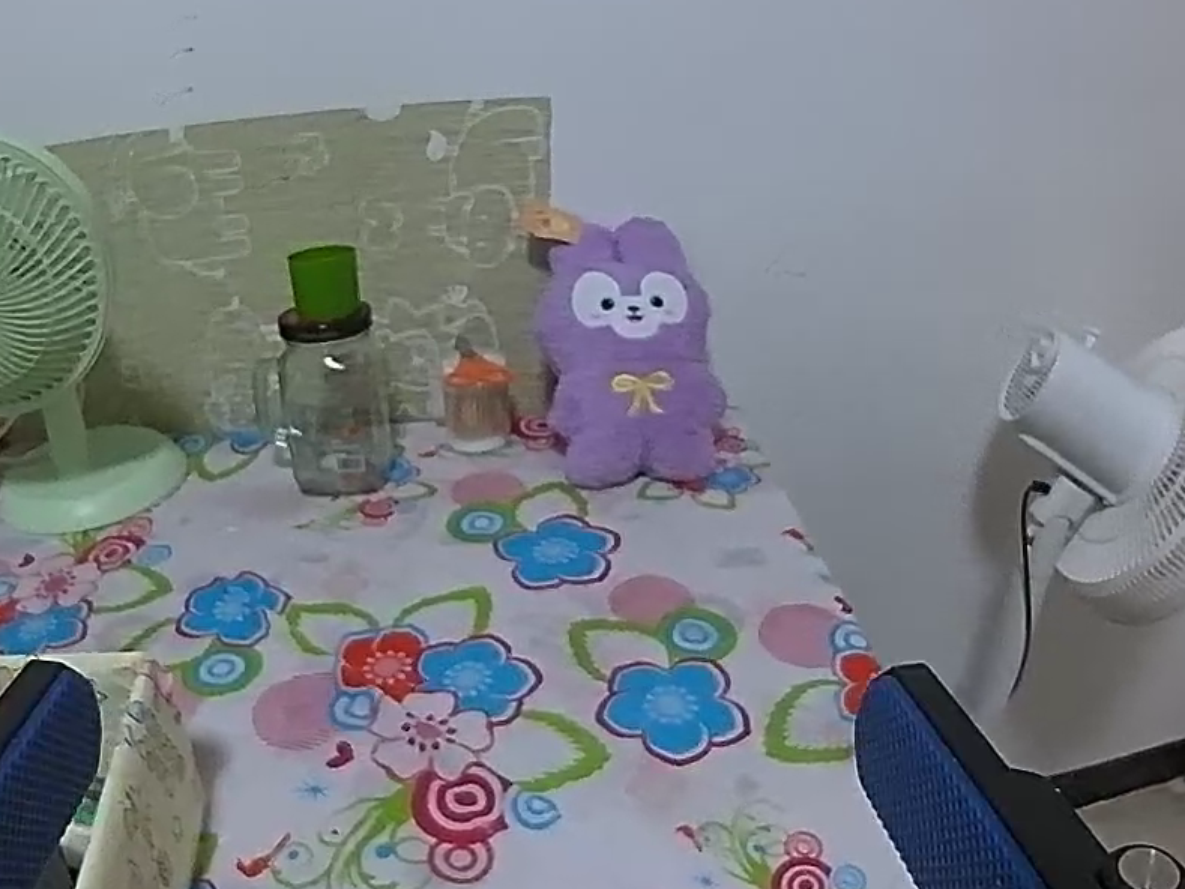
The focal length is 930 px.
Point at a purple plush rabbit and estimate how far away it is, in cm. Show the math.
Position in the image: (633, 358)
Edges: (552, 370), (709, 344)
Apparent span = √((709 − 552)² + (370 − 344)²) = 159 px
Physical span ≈ 12.7 cm
Depth = focal length × physical span ÷ apparent span = 930 × 12.7 ÷ 159 = 74.3 cm
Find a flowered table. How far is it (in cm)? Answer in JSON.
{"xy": [512, 883], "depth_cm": 36.8}
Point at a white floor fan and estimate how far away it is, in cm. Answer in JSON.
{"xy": [1143, 463], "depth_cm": 64.3}
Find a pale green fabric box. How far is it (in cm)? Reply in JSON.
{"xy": [135, 838], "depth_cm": 30.3}
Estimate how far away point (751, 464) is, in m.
0.722
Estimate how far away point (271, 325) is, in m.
0.818
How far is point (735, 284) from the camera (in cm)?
80.1
